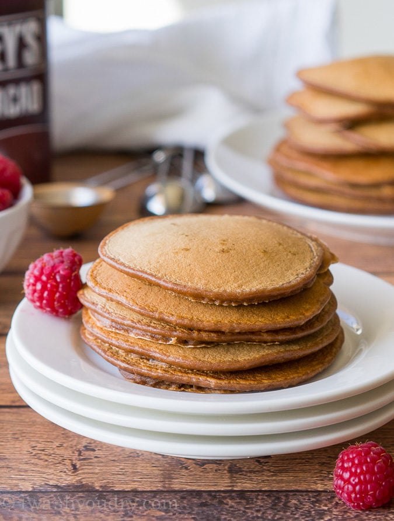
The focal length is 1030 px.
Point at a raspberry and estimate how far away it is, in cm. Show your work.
Pixel: (55, 282)
Edges: (49, 312), (60, 249)
Apparent span = √((60 - 49)² + (312 - 249)²) = 64 px
True span ≈ 2.5 cm
Depth = focal length · true span / apparent span = 1030 · 2.5 / 64 = 40.2 cm
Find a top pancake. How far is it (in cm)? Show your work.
Pixel: (216, 256)
Edges: (100, 247), (321, 263)
Apparent span = √((321 - 100)² + (263 - 247)²) = 222 px
True span ≈ 8.0 cm
Depth = focal length · true span / apparent span = 1030 · 8.0 / 222 = 37.1 cm
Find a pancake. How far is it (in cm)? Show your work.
Pixel: (218, 377)
Edges: (83, 337), (328, 365)
Apparent span = √((328 - 83)² + (365 - 337)²) = 247 px
True span ≈ 8.5 cm
Depth = focal length · true span / apparent span = 1030 · 8.5 / 247 = 35.4 cm
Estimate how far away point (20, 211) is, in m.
0.490
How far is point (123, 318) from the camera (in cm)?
36.2
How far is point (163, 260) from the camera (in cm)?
36.6
